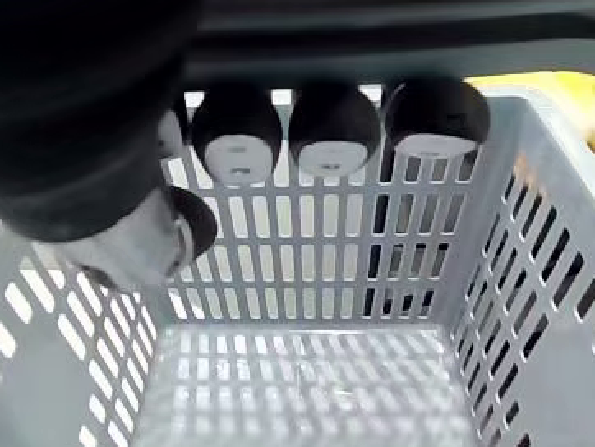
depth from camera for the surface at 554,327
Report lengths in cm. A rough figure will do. 24cm
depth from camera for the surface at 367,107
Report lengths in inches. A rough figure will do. 3in
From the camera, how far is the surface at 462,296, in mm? 357mm
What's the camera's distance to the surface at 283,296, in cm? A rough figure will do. 36cm
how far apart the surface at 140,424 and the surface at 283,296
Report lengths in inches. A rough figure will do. 5in
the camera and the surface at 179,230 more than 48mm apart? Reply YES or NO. YES
